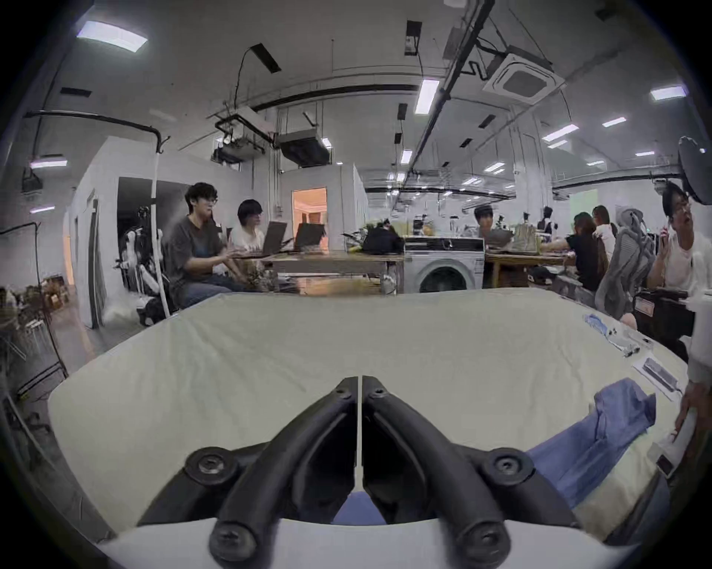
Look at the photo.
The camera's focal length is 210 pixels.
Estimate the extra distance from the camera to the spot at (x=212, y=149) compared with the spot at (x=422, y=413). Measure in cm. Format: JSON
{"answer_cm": 383}

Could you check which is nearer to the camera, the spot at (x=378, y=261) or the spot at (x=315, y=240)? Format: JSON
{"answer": "spot at (x=378, y=261)"}

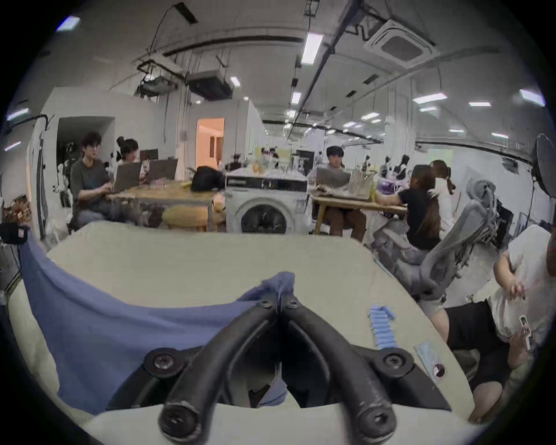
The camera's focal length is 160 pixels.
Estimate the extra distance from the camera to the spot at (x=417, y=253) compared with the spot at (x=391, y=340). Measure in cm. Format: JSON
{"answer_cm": 55}

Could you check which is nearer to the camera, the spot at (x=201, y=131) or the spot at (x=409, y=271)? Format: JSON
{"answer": "spot at (x=409, y=271)"}

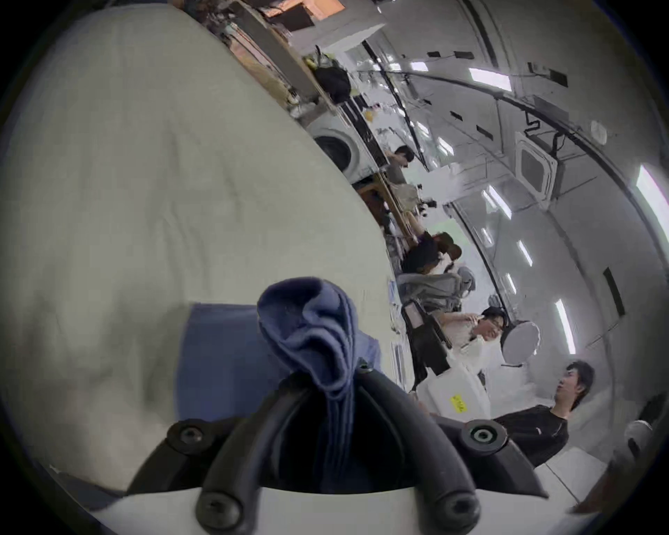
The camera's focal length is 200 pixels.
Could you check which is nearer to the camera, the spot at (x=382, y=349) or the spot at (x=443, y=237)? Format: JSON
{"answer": "spot at (x=382, y=349)"}

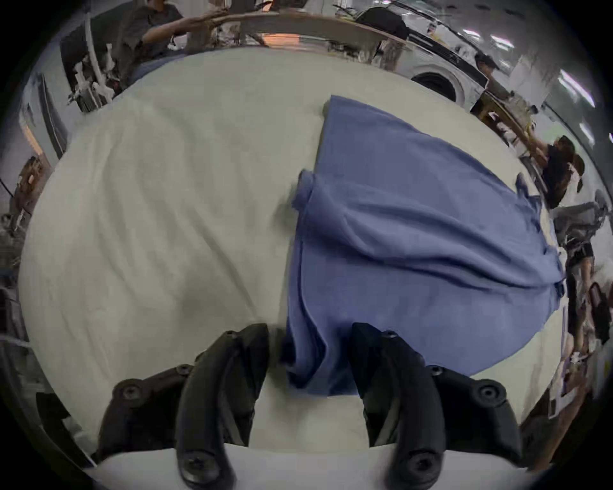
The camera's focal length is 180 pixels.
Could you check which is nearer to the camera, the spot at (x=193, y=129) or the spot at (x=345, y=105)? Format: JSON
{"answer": "spot at (x=193, y=129)"}

